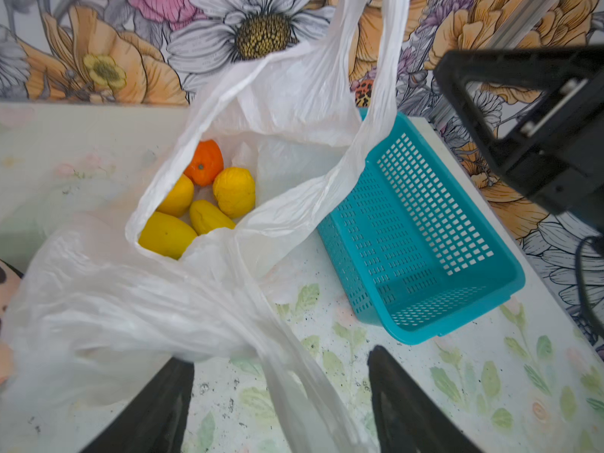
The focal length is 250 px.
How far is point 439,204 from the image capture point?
48.0 cm

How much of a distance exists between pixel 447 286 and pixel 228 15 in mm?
573

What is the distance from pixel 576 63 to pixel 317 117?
17.0 centimetres

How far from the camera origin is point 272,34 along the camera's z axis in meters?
0.462

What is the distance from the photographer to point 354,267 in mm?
314

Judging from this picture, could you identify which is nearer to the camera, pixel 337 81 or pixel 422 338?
pixel 337 81

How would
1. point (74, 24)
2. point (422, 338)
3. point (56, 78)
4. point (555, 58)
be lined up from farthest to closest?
point (56, 78)
point (74, 24)
point (422, 338)
point (555, 58)

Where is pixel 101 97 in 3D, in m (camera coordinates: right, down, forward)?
(-0.383, -0.230, 0.450)

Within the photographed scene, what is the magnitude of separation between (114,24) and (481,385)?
30.20 inches

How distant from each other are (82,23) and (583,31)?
0.899 metres

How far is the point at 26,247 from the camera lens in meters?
0.296

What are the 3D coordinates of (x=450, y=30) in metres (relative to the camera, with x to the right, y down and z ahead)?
(0.326, -0.406, 0.576)

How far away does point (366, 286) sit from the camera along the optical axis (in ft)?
0.990

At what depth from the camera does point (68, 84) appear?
416 mm

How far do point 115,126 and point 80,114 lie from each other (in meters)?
0.059

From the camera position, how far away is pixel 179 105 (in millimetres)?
507

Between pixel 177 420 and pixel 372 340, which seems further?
pixel 372 340

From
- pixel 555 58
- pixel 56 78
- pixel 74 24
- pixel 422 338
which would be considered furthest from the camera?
pixel 56 78

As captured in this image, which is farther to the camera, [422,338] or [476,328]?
[476,328]

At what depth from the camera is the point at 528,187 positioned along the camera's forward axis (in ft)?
0.472

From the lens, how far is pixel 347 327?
380mm

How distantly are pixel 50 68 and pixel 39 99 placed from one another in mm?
70

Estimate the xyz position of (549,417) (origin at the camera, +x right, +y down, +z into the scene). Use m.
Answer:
(0.367, 0.267, 0.417)
